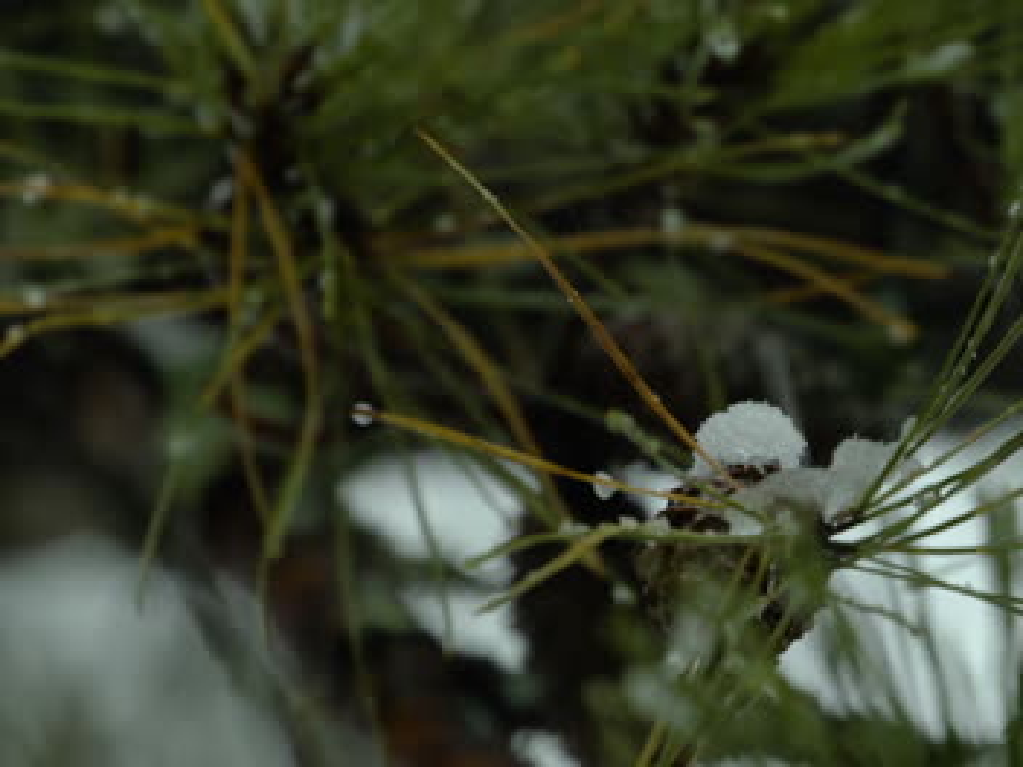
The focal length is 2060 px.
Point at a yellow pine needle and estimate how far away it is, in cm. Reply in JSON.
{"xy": [678, 236], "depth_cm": 36.2}
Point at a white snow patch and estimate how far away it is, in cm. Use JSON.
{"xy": [748, 437], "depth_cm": 26.9}
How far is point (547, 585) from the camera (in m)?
0.353
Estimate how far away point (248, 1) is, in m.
0.353
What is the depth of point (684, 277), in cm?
41.9
